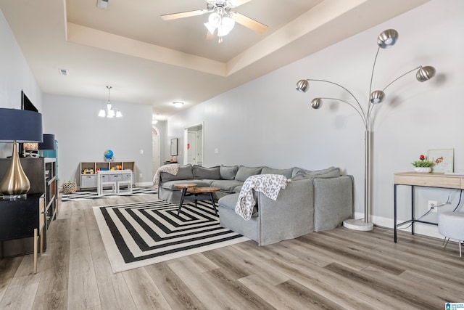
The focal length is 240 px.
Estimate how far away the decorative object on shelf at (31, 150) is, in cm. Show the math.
Edge pixels: (23, 149), (38, 149)
Physical span: about 21.1 cm
Span in pixels = 38 - 23 = 15 px
Distance from the camera = focal length * physical span / span in pixels = 240 * 21.1 / 15 = 337.6 cm
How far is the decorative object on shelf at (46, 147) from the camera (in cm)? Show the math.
Edge pixels: (47, 133), (47, 157)
Physical span: about 39.4 cm
Span in pixels = 157 - 133 = 24 px
Distance from the camera = focal length * physical span / span in pixels = 240 * 39.4 / 24 = 394.0 cm
